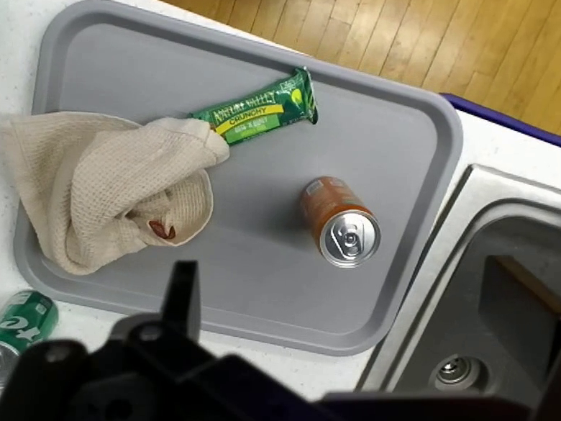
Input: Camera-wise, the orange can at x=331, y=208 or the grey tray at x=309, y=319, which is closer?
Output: orange can
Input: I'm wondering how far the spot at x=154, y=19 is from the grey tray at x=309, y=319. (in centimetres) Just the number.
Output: 35.5
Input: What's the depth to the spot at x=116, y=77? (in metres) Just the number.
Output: 0.490
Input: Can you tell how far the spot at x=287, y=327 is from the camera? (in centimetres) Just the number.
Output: 59.5
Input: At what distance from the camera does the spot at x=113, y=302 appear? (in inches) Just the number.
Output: 21.6
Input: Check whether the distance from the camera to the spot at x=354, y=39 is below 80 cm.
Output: no
